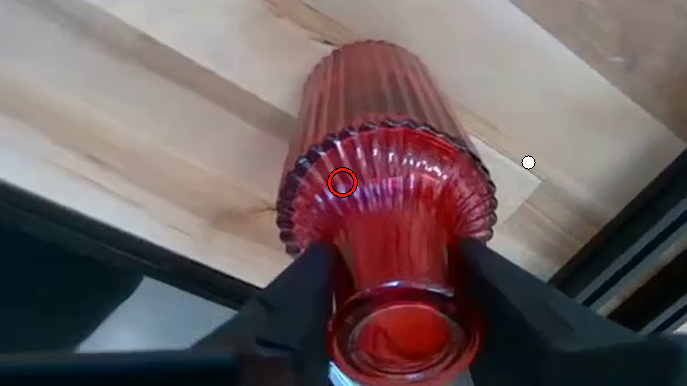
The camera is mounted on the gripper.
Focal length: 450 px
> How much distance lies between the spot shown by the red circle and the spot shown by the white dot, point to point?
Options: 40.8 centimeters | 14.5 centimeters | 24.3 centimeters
14.5 centimeters
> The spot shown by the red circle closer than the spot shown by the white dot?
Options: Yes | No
Yes
